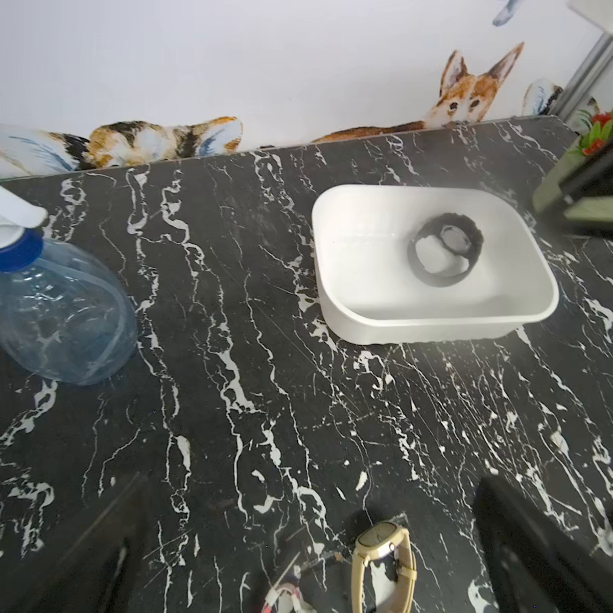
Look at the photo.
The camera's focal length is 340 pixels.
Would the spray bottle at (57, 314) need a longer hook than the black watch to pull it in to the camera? No.
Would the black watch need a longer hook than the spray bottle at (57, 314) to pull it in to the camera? Yes.
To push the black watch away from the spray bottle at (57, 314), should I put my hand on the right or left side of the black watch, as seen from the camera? Left.
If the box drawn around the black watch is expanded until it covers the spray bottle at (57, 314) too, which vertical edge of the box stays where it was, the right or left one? Right.
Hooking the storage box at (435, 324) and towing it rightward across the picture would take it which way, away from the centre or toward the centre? Away from the centre.
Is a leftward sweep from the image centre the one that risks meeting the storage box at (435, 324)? No.
